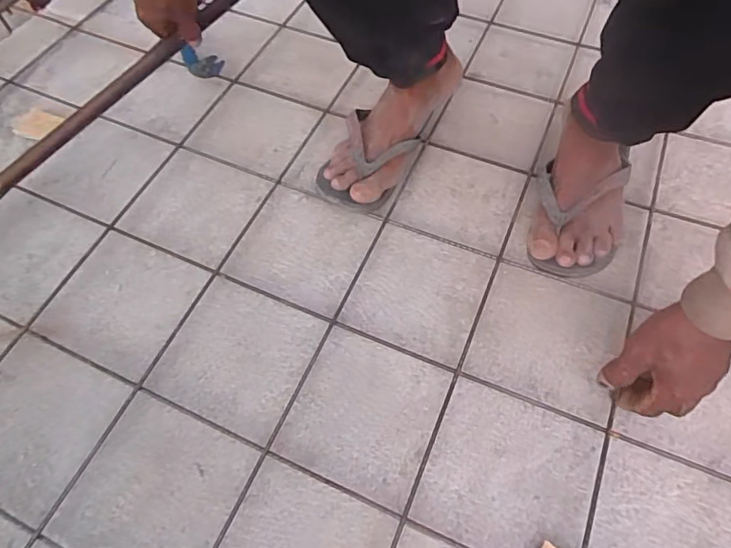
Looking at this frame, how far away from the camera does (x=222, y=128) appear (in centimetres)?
76.2

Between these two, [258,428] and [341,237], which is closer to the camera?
[258,428]

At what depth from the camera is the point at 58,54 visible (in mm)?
827

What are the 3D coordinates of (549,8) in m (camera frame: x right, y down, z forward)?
(0.316, -0.459, 0.904)

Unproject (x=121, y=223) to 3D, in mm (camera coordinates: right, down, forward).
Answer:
(-306, -63, 640)

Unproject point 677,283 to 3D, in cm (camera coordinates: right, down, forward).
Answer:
(35.8, 1.1, 60.7)

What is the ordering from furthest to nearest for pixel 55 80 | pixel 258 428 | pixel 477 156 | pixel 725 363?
1. pixel 55 80
2. pixel 477 156
3. pixel 258 428
4. pixel 725 363

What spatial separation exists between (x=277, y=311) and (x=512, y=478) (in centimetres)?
29.8

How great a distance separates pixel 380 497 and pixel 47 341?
0.392 metres

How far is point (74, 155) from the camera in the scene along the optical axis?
715 mm

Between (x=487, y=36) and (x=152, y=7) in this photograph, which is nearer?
(x=152, y=7)

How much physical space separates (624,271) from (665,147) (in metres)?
0.214

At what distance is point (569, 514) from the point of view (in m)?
0.481

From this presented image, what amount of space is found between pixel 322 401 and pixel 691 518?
35.9cm

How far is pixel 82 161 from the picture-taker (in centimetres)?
71.4

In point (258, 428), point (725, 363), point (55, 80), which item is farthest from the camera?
point (55, 80)

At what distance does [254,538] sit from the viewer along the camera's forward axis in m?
0.473

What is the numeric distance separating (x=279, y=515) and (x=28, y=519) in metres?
0.236

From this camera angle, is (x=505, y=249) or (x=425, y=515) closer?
(x=425, y=515)

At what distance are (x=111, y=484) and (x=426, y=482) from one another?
0.305 m

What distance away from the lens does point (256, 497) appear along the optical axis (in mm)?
488

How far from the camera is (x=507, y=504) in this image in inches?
19.19

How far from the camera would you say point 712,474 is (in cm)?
49.8
